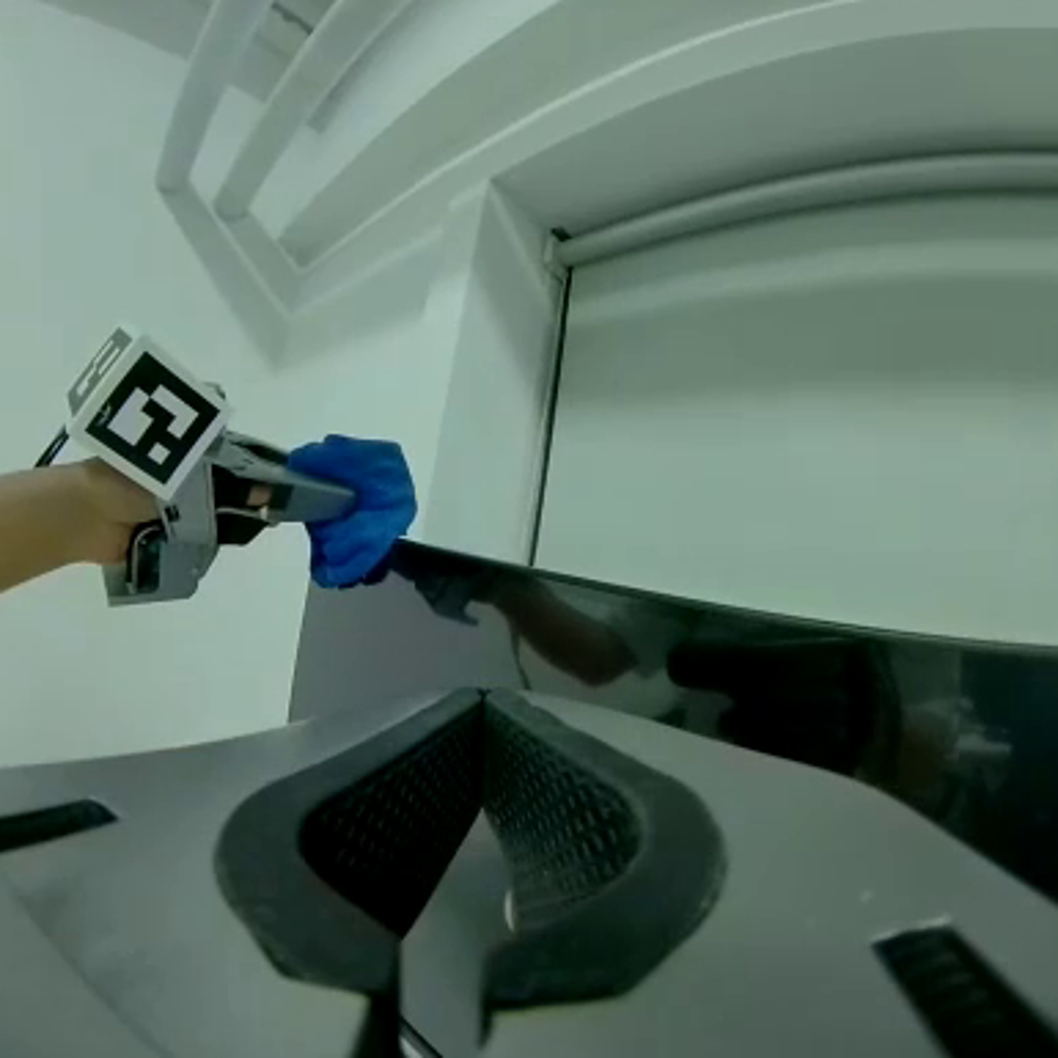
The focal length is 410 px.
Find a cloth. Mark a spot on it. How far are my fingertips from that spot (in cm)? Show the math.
Where the fingertips would meet: pixel (456, 687), depth ≈ 10.7 cm
Cloth: pixel (350, 550), depth ≈ 30.5 cm
Ahead = object depth - fingertip depth = 30.5 - 10.7 = 19.8 cm
Right of the fingertips ≈ -9.3 cm
Down from the fingertips ≈ -0.8 cm
Total distance = √(ahead² + right² + down²) = √(19.8² + (-9.3)² + (-0.8)²) = 21.9 cm
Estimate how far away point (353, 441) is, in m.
0.305
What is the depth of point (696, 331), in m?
0.535
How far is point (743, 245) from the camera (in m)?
0.497
